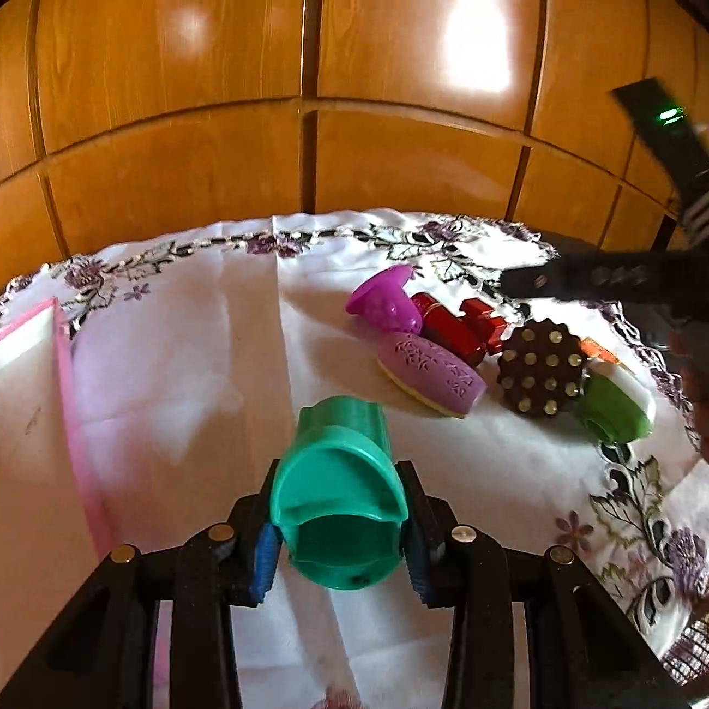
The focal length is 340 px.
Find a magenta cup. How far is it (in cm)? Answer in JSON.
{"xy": [387, 306], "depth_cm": 22.3}
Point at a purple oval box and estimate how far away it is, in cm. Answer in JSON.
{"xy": [431, 374], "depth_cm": 18.8}
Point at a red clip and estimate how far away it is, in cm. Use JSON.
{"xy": [485, 322], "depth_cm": 22.5}
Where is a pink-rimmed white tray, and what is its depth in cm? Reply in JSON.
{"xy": [65, 382], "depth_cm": 15.8}
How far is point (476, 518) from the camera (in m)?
0.150
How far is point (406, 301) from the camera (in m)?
0.228
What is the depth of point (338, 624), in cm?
11.1
